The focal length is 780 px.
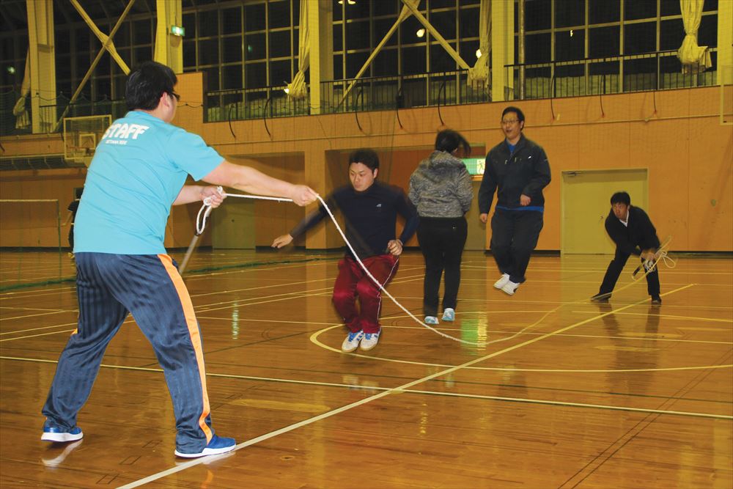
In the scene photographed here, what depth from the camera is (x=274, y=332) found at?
7.51 metres

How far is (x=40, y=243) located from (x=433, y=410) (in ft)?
85.7

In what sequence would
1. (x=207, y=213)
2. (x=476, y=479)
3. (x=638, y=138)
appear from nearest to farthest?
(x=476, y=479) → (x=207, y=213) → (x=638, y=138)

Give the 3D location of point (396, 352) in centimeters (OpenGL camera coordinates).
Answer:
(24, -87, -629)

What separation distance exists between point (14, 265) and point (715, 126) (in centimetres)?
1823

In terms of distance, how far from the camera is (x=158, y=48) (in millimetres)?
24266

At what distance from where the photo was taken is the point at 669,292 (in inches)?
445

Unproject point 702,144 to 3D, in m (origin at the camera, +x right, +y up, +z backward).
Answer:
(8.55, 2.54, -19.77)

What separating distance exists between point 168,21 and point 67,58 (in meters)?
8.42

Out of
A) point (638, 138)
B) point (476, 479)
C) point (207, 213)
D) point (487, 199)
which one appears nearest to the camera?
point (476, 479)

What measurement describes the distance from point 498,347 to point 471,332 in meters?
0.92

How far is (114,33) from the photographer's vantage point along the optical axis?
27.9m

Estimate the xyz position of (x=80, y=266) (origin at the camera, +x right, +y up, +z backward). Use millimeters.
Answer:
(-1263, -97, -3428)

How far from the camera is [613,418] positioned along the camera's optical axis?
157 inches

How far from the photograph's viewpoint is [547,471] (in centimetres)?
314

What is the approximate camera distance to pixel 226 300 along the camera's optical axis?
10.9 meters

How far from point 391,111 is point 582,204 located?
5983 millimetres

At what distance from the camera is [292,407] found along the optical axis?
437cm

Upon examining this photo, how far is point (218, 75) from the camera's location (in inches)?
1110

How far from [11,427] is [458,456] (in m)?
2.33

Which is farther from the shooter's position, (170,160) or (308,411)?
(308,411)

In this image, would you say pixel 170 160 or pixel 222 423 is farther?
pixel 222 423

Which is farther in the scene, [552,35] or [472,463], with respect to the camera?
[552,35]
